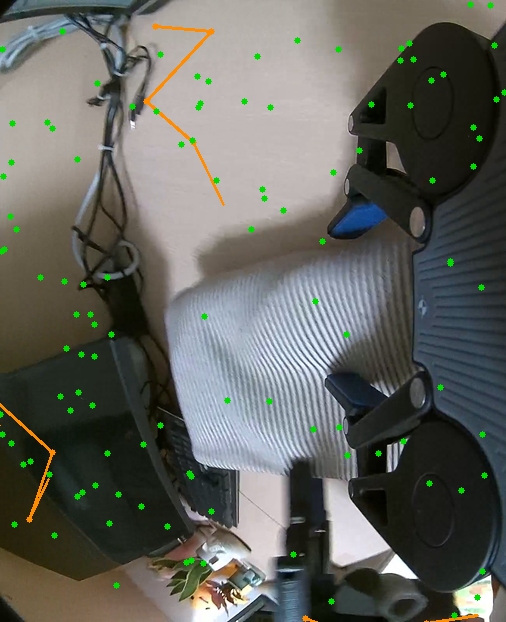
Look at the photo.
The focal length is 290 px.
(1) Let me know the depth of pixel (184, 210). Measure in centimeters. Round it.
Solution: 27cm
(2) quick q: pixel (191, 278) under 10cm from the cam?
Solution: no
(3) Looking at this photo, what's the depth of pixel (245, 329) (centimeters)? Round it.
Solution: 16cm
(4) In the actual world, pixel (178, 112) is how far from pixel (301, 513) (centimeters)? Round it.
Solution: 33cm
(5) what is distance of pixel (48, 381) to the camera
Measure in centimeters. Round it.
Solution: 20cm
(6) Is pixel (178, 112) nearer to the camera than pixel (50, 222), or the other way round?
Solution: pixel (178, 112)
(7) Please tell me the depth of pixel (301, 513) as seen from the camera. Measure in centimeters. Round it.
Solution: 13cm
